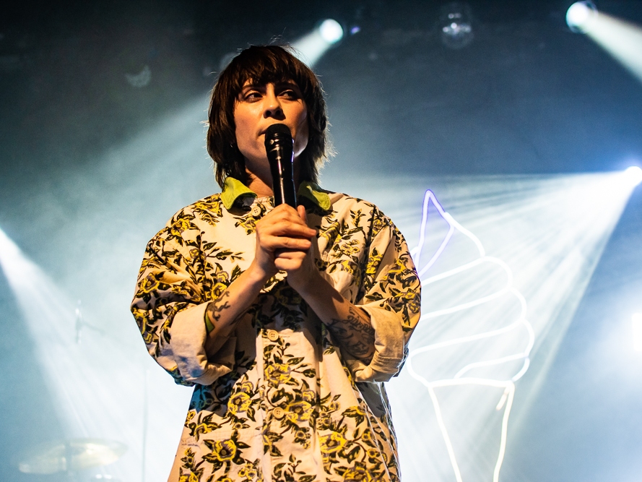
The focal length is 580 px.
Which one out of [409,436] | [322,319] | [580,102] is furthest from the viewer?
[580,102]

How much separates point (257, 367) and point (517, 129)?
3343 millimetres

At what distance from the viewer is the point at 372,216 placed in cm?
102

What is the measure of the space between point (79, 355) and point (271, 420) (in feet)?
9.82

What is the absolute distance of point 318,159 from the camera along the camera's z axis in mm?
1187

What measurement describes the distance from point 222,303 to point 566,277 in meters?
3.14

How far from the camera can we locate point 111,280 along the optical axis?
3557 mm

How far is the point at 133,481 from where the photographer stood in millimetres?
3255

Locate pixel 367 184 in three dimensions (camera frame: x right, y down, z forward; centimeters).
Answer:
(29, -36, 369)

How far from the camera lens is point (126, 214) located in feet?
12.0

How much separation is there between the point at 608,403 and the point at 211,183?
2704 millimetres

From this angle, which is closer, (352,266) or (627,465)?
(352,266)

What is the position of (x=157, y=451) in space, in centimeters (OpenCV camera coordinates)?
(-92, 118, 327)

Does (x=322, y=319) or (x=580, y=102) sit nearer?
(x=322, y=319)

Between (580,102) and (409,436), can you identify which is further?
(580,102)

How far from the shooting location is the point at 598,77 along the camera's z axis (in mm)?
3822

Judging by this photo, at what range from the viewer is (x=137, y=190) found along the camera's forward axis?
12.1 feet

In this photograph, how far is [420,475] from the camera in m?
3.14

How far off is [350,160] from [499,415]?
1.76 m

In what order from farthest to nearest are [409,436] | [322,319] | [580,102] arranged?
1. [580,102]
2. [409,436]
3. [322,319]

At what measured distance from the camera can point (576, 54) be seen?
3840 mm

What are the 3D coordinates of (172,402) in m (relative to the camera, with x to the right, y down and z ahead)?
(-0.85, 0.92, 3.33)

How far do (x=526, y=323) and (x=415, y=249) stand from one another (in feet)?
2.50
